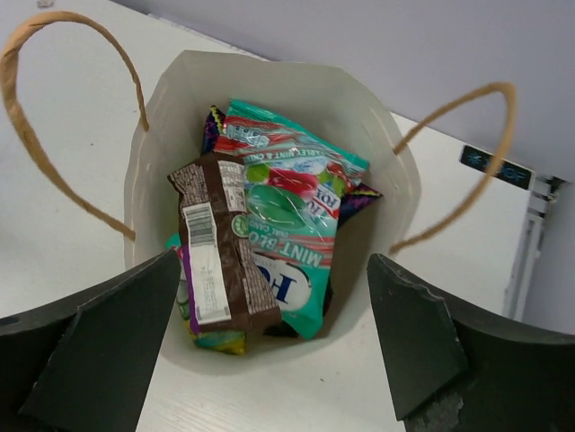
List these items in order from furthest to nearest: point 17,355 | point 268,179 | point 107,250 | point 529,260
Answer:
point 529,260 → point 107,250 → point 268,179 → point 17,355

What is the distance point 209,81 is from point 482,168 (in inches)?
17.22

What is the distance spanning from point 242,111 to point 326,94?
0.07 meters

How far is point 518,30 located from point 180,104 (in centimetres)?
36.5

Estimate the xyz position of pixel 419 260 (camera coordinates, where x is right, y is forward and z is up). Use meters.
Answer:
(0.181, 0.484, -0.054)

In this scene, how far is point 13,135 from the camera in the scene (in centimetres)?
51.1

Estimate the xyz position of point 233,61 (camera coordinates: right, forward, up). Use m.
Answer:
(-0.040, 0.254, 0.115)

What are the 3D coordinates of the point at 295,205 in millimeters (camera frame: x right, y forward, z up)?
(6, 268, 12)

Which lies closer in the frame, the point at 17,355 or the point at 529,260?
the point at 17,355

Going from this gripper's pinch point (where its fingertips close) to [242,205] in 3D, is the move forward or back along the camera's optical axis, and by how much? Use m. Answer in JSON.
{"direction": "forward", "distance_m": 0.111}

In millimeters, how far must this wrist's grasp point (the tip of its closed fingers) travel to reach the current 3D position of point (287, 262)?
112

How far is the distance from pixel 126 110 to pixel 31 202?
18.7 centimetres

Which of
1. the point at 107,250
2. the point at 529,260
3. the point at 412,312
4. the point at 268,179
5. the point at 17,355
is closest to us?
the point at 17,355

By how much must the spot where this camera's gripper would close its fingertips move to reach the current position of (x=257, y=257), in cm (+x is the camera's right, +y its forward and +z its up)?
(-1.6, 11.3, -1.1)

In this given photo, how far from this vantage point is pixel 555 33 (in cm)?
36.1

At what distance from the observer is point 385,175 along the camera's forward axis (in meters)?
0.27

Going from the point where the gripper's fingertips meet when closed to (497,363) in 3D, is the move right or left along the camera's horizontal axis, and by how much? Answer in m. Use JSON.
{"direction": "right", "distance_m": 0.042}

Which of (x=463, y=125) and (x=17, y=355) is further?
(x=463, y=125)

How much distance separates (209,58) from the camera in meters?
0.25

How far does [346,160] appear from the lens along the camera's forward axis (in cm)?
28.8

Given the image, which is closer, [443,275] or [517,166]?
[443,275]

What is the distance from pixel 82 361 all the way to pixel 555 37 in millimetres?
488

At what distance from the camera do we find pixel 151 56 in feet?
1.83

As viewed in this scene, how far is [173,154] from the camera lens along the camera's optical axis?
11.10 inches

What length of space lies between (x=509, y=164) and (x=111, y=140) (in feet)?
1.96

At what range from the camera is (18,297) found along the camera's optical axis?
447 mm

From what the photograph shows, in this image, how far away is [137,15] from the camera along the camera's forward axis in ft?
1.91
